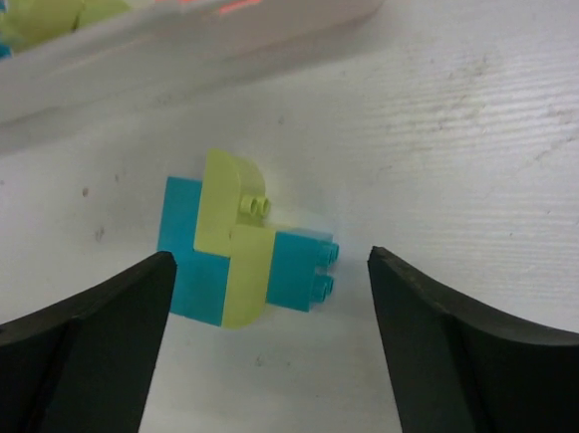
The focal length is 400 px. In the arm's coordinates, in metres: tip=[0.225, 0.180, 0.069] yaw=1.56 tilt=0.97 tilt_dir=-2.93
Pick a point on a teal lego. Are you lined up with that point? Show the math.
Teal lego: at (301, 284)
Spot straight below the gripper: (286, 254)
Offset right in the picture ≈ 0.006 m
Offset up in the picture ≈ -0.012 m
Picture right, in the arm's axes = (cos(yaw), sin(yaw)) = (cos(1.56), sin(1.56)) = (0.011, 1.000)
Picture up, in the arm's axes = (-sin(yaw), cos(yaw)) = (-1.000, 0.011)
Move = offset right · picture right + offset up · picture up = 0.006 · (0.011, 1.000) + (-0.012) · (-1.000, 0.011) = (0.012, 0.006) m
Target = tip + move = (0.225, 0.180) + (0.012, 0.006) = (0.237, 0.186) m
Length of the move = √(0.012² + 0.006²) = 0.013 m
Lined up (within 0.02 m)? 0.013 < 0.02, so yes
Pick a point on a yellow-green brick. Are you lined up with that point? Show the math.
Yellow-green brick: at (233, 191)
Spot straight below the gripper: (286, 254)
Offset right in the picture ≈ -0.023 m
Offset up in the picture ≈ 0.028 m
Picture right, in the arm's axes = (cos(yaw), sin(yaw)) = (cos(1.56), sin(1.56)) = (0.011, 1.000)
Picture up, in the arm's axes = (-sin(yaw), cos(yaw)) = (-1.000, 0.011)
Move = offset right · picture right + offset up · picture up = -0.023 · (0.011, 1.000) + 0.028 · (-1.000, 0.011) = (-0.028, -0.023) m
Target = tip + move = (0.225, 0.180) + (-0.028, -0.023) = (0.197, 0.157) m
Length of the move = √((-0.028)² + (-0.023)²) = 0.036 m
Lined up (within 0.02 m)? 0.036 ≥ 0.02, so no
